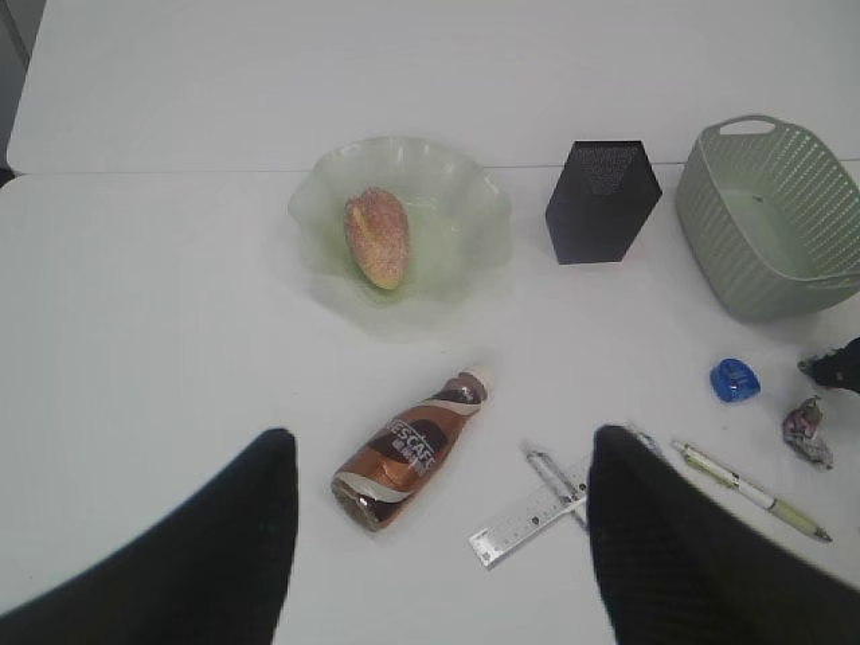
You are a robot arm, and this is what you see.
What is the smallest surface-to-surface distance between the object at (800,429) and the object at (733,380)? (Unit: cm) 3.3
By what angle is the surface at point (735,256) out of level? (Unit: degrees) 88
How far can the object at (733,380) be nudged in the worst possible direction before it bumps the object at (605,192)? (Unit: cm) 14.1
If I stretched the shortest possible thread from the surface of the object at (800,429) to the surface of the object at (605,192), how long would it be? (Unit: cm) 21.3
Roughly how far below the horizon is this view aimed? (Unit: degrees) 59
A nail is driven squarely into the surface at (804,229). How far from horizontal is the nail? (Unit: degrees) 16
